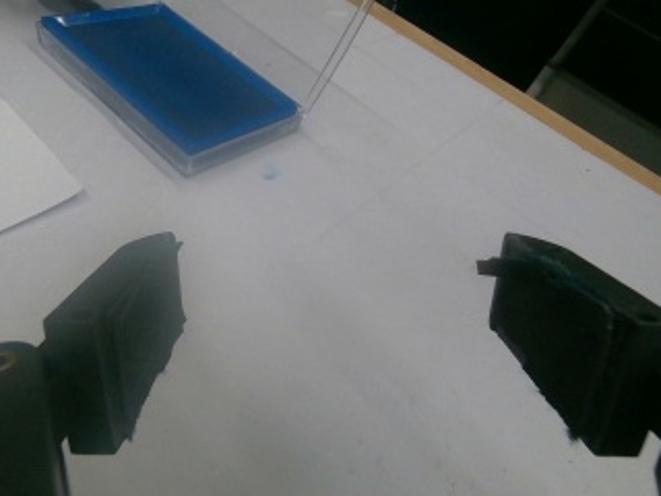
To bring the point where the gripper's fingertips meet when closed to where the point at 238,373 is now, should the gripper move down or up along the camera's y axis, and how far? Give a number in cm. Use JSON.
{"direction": "down", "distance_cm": 4.0}

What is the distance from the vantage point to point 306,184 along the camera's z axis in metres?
0.247

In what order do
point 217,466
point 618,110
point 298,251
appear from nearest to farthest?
1. point 217,466
2. point 298,251
3. point 618,110

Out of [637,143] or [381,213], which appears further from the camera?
[637,143]

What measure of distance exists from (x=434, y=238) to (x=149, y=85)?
6.95 inches

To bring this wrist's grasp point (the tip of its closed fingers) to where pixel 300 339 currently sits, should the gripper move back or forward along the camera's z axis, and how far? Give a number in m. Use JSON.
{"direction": "forward", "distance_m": 0.070}

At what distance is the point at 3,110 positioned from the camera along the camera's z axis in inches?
8.22

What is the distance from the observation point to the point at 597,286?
0.077 m

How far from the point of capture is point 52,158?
200mm

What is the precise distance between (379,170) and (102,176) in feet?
0.512

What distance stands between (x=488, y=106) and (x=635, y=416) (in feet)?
1.194

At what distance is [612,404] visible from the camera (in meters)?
0.071

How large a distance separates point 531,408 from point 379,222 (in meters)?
0.113

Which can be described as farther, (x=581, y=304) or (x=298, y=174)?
(x=298, y=174)

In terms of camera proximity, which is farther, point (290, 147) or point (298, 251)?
point (290, 147)

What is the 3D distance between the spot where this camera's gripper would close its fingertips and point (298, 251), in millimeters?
102

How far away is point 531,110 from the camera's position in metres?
0.462

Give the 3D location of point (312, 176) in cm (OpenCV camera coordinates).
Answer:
(-1.0, -4.0, 25.3)

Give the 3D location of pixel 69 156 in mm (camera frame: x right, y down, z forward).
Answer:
(-124, -44, 204)

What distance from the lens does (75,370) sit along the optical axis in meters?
0.062

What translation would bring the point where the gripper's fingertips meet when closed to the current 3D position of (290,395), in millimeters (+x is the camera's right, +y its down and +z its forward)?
(-16, 48, 53)

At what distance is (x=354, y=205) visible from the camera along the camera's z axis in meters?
0.249

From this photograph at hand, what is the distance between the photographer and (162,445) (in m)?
0.140

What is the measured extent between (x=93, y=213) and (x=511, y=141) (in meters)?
0.307

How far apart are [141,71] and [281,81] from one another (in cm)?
10.1

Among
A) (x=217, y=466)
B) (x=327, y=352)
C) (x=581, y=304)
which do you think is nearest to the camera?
(x=581, y=304)

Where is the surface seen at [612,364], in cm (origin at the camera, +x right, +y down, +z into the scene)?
(4.2, 1.8, 7.0)
